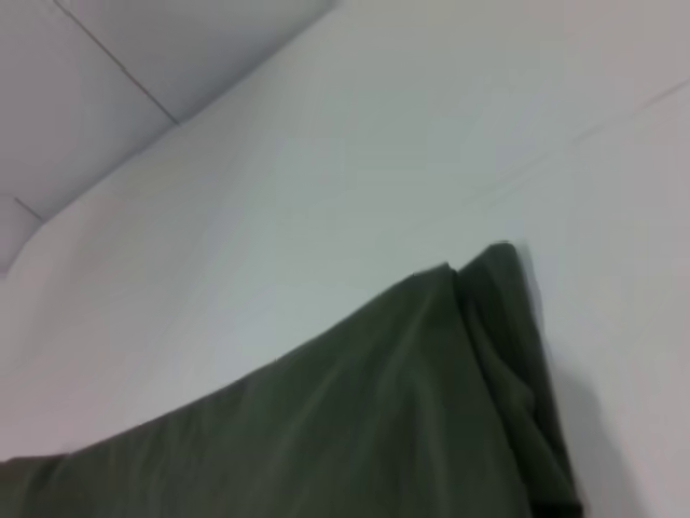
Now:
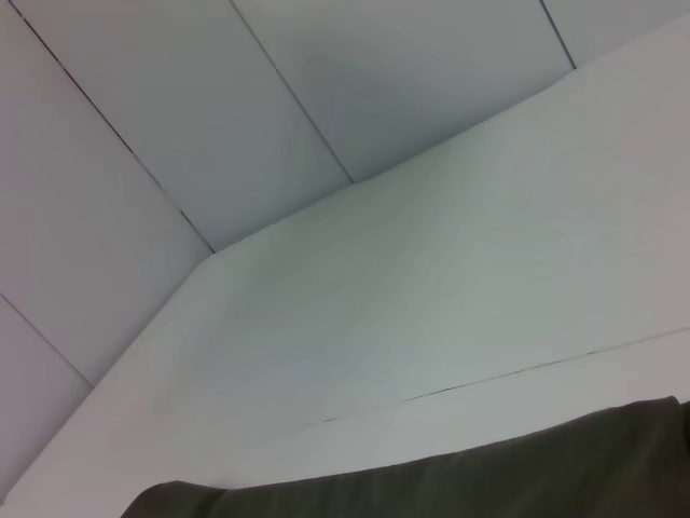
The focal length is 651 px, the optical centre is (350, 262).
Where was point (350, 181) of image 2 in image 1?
[174, 122]
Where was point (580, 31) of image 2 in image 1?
out of view
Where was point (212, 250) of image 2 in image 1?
[41, 219]
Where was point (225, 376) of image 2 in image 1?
[61, 344]
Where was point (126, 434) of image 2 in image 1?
out of view
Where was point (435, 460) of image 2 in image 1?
[256, 375]
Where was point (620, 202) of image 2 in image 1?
[413, 101]
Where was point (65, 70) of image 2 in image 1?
out of view
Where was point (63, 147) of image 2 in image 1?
out of view
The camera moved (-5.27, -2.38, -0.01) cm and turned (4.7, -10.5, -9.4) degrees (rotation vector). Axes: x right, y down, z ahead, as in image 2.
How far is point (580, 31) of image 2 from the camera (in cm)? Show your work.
Match in image 1: out of view, so can't triangulate
Depth by eye ≈ 86.6 cm
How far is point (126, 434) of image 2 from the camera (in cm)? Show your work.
Match in image 1: out of view, so can't triangulate
Depth by eye ≈ 80.8 cm
